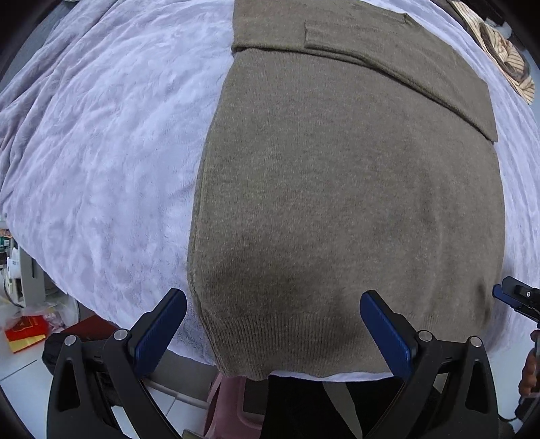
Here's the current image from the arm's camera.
what is distance of the pale fleece blanket near (x=101, y=152) to the camera
Give it in m. Tell me briefly.
0.185m, roughly.

what's the real distance the pale fleece blanket near (x=101, y=152) to the brown sweater near (x=337, y=202)
Give it in m. Tell me briefly.
I get 0.280m.

For this image, determine the depth of the brown sweater near (x=337, y=202). Give it in m. Tell me briefly.
0.167m from the camera.

For this image, determine the depth of point (x=269, y=288). Give it in m. Tell me briefly.
It's about 0.163m away.

Am I right that point (x=414, y=336) is closer to the camera than point (x=241, y=242), or not? (Y/N)
Y

distance from camera to point (x=363, y=379) (m)? Tell me briefly.
Close to 0.170m.

